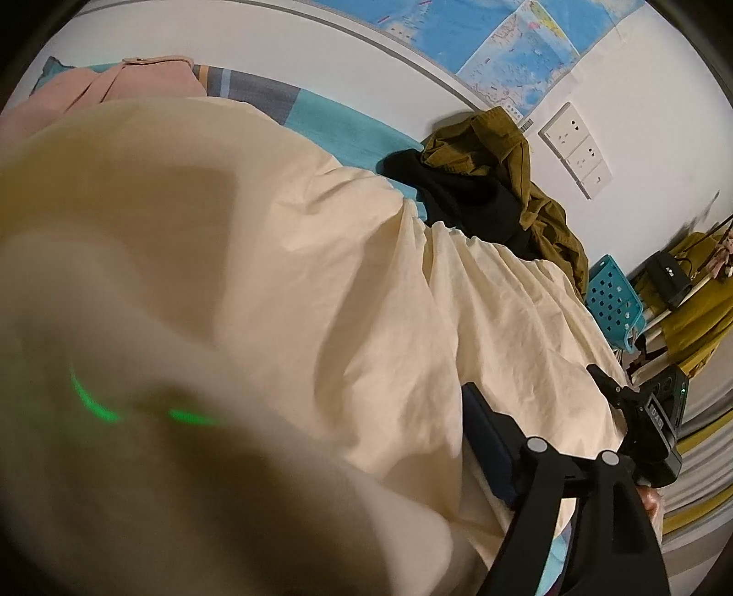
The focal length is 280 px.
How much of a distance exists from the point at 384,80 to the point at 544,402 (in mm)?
348

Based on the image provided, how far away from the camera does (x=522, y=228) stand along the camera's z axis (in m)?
0.29

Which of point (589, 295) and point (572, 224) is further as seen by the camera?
point (589, 295)

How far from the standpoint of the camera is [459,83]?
0.805 feet

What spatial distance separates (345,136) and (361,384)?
30.6cm

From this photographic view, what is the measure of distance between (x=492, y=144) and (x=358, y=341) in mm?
316

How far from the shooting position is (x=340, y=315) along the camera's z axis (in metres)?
0.10

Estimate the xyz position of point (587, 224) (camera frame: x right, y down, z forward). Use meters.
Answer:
(0.522, -0.218, 0.493)

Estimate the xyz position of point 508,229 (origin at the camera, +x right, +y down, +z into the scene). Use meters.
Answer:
(0.160, -0.097, 0.280)

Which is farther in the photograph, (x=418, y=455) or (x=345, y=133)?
(x=345, y=133)

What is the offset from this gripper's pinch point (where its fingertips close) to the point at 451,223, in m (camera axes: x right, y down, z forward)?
(0.094, -0.138, 0.160)

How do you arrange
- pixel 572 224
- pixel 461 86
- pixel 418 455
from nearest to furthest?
1. pixel 418 455
2. pixel 461 86
3. pixel 572 224

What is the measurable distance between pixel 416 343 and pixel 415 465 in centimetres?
4.2

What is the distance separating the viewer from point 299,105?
0.797ft

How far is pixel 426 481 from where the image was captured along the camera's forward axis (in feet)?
0.25

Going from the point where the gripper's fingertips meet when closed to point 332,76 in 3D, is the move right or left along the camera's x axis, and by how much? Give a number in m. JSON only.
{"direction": "left", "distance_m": 0.038}

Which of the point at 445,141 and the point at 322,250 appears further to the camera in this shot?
the point at 445,141

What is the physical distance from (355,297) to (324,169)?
73 mm

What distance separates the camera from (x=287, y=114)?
245 mm

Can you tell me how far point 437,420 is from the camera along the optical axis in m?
0.09

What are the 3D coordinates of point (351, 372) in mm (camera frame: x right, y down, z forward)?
(-5, 17, 86)

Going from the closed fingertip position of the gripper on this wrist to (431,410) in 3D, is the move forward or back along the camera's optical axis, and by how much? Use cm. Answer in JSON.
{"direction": "back", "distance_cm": 4.3}

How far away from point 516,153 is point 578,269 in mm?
225

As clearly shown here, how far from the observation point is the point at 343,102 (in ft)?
0.86

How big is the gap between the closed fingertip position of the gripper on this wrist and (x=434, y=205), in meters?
0.23

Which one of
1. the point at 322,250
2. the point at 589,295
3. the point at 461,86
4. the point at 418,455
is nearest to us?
the point at 418,455

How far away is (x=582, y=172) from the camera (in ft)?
1.19
